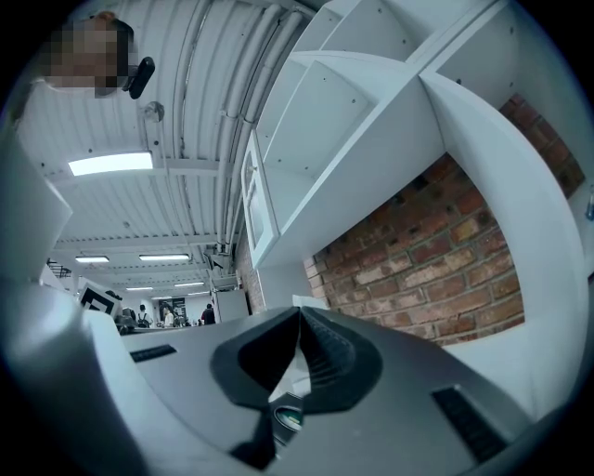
Query: What's the depth to pixel (349, 220) (m)?
Result: Its depth is about 0.401 metres.
Query: How far do you reckon pixel (274, 237) is from pixel (313, 212) (m)?
Result: Straight line: 0.127 metres.
Query: What is the distance between the camera and pixel (313, 212) (m)?
Result: Pixel (313, 212) sits about 0.303 metres away.
Query: Given pixel (274, 237) and pixel (180, 310), return the one closer to the camera.
Result: Pixel (274, 237) is closer.
